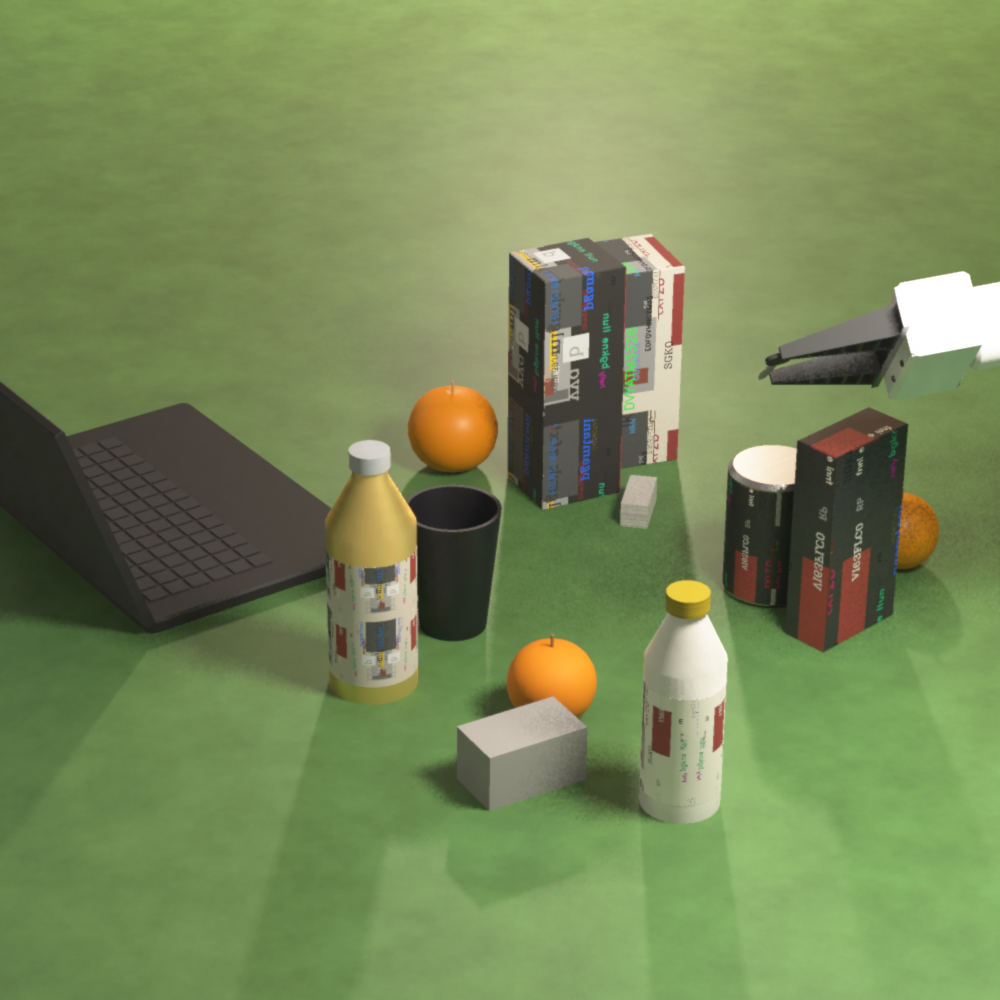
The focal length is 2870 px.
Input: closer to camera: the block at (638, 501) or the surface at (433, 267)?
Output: the block at (638, 501)
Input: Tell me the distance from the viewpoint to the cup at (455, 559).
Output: approximately 2.17 m
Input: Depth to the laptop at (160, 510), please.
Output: approximately 2.37 m
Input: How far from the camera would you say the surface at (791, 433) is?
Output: approximately 2.53 m
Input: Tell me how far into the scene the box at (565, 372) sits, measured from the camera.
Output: approximately 2.35 m
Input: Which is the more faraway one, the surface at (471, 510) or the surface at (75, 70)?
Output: the surface at (75, 70)
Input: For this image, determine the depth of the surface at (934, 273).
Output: approximately 2.83 m
